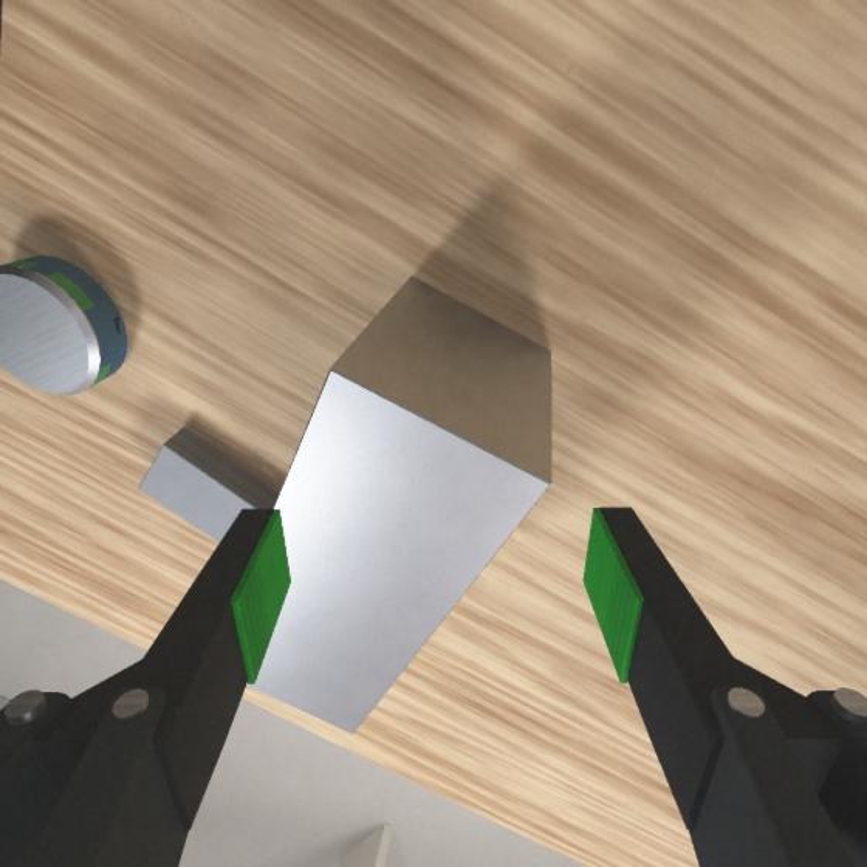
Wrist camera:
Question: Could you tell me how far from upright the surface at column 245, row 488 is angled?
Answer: 1°

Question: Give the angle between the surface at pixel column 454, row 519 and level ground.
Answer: 0°

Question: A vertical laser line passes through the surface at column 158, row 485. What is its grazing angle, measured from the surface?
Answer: 90°

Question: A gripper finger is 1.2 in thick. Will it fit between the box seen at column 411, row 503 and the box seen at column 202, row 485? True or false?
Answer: false

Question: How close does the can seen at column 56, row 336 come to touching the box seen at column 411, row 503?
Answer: 6.0 in

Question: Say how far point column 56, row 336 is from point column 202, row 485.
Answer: 5.1 in

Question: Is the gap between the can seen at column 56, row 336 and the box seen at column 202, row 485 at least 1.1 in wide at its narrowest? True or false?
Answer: true

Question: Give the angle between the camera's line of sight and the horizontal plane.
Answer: 58°

